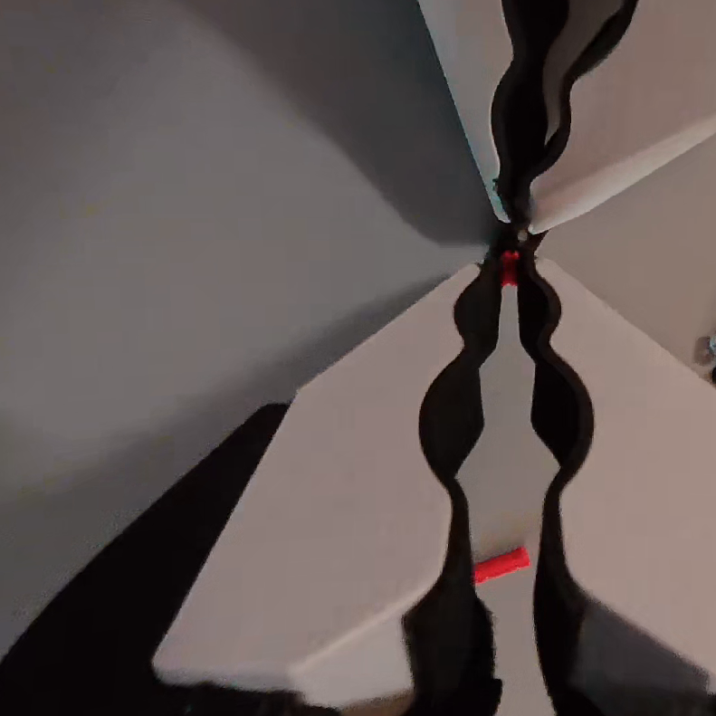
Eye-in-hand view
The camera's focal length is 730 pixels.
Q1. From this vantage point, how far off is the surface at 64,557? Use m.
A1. approximately 0.193 metres

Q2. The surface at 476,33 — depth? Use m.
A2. approximately 0.110 metres

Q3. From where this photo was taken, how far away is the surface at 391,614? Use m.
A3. approximately 0.070 metres

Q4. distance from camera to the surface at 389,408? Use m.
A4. approximately 0.094 metres

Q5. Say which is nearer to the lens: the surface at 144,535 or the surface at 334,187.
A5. the surface at 144,535

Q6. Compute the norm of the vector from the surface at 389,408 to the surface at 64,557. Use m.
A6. approximately 0.127 metres

